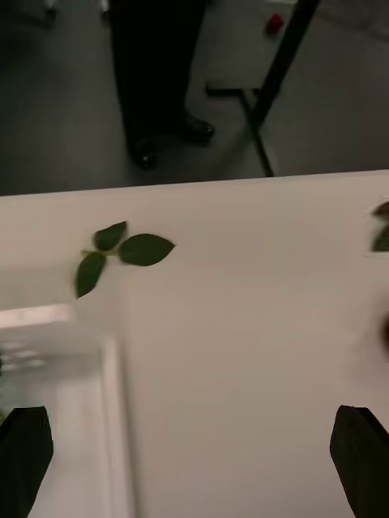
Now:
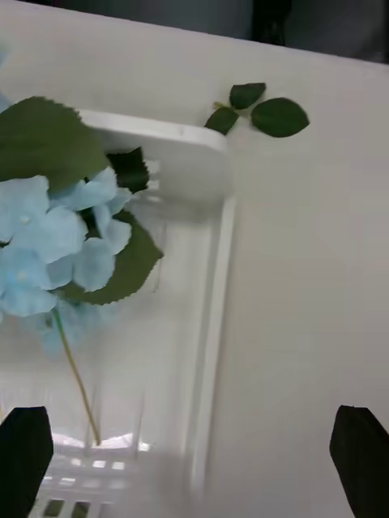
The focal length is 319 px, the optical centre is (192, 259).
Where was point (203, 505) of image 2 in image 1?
out of view
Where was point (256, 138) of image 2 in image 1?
[129, 272]
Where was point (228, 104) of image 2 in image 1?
[94, 249]
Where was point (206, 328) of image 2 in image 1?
[114, 492]
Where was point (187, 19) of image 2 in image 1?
[82, 150]
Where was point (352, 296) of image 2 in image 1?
[261, 397]
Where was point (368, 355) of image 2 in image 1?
[295, 455]
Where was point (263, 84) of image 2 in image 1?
[125, 223]
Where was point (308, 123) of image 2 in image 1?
[173, 246]
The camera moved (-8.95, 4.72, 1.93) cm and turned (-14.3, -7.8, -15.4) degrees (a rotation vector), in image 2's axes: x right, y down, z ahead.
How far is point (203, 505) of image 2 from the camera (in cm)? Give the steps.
Same point in image 1: out of view, so can't triangulate
Estimated depth ≈ 33.7 cm
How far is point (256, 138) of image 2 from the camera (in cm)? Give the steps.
Same point in image 1: (129, 272)
Lens distortion: small
With the camera's turn undone = (129, 272) rotated by (14.3, 7.8, 15.4) degrees = (181, 181)
Parallax in x = 181 - 256 = -75 px
Pixels from centre = 181 - 192 = -11 px
Depth = (focal length × move right - pixels from centre × move ahead) / parallax = (319 × (-8.95) - (-11) × 1.93) / (-75) = (-2855.05 - (-21.23)) / (-75) = -2833.82 / (-75) = 37.8 cm
